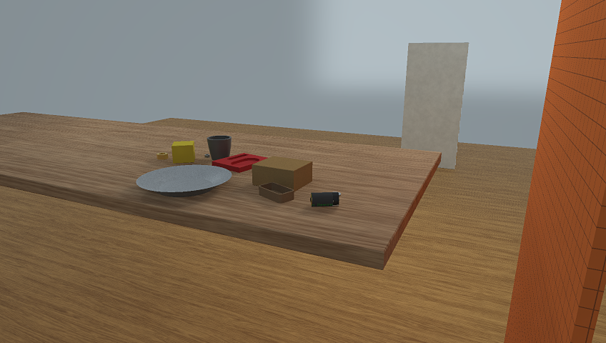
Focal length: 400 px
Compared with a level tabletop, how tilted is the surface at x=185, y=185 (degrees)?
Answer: 0
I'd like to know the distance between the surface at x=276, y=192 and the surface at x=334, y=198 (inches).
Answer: 5
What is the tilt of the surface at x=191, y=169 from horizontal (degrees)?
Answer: 30
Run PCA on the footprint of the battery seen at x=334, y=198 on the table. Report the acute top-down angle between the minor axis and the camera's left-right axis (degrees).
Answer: 86
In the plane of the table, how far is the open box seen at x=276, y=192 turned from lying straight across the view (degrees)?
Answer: 48
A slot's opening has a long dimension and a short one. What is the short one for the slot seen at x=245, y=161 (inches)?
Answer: 2
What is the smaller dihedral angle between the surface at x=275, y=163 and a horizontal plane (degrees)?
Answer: 0
